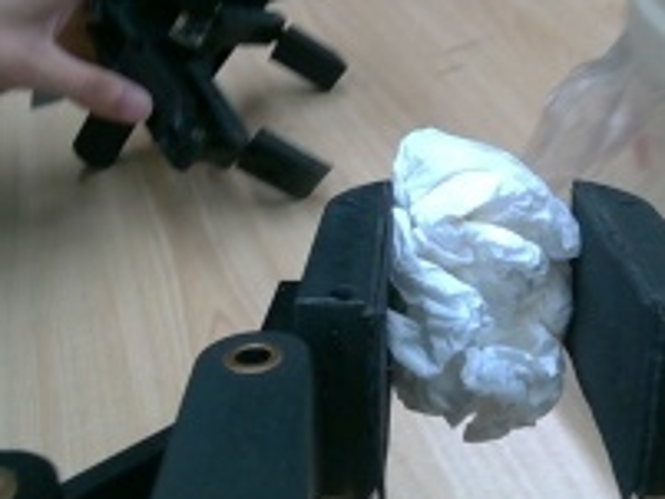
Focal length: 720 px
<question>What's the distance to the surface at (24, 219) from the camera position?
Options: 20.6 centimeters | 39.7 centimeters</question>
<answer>39.7 centimeters</answer>
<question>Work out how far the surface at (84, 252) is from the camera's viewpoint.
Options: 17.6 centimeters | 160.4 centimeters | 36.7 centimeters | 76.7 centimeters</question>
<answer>36.7 centimeters</answer>
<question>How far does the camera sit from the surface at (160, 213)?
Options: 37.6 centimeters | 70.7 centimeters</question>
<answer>37.6 centimeters</answer>
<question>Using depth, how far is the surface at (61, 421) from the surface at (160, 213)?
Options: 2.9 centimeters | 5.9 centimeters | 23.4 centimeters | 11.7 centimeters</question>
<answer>11.7 centimeters</answer>
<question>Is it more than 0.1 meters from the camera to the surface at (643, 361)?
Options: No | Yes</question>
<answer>No</answer>
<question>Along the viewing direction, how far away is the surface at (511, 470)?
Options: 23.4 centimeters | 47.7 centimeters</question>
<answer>23.4 centimeters</answer>
